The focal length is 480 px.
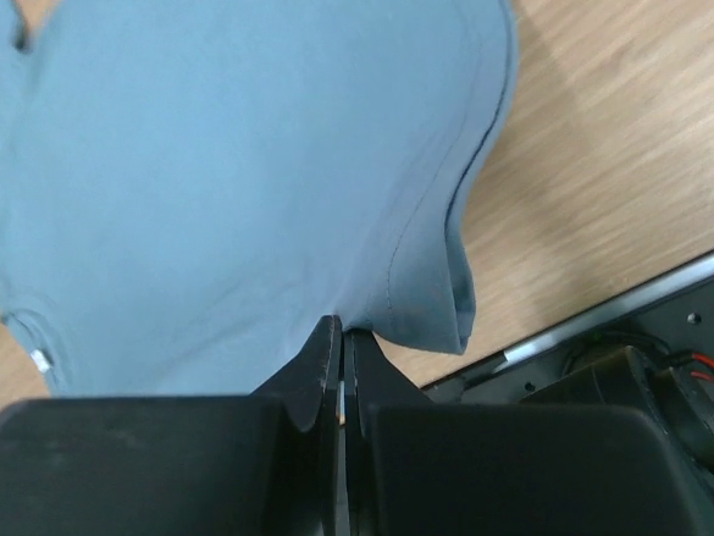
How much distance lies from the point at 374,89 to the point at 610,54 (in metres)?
0.142

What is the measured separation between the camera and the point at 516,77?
0.282 metres

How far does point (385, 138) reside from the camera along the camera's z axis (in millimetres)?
328

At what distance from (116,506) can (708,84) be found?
309mm

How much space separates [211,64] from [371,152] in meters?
0.157

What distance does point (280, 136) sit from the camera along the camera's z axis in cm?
36.5

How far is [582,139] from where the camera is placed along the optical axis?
0.275 meters

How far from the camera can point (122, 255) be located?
0.481 m

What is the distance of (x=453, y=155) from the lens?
0.994 feet

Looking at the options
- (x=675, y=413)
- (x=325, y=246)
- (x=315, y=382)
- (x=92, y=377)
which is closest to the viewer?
(x=315, y=382)

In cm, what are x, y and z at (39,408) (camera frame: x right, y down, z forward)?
(-2.3, 1.0, 3.4)

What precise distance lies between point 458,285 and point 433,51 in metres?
0.189

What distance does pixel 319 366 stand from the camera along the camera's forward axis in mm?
98

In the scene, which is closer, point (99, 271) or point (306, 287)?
point (306, 287)

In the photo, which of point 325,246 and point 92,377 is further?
point 92,377

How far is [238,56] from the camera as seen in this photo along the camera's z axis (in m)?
0.366

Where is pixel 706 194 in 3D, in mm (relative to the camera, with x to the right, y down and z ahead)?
(186, -39, 254)
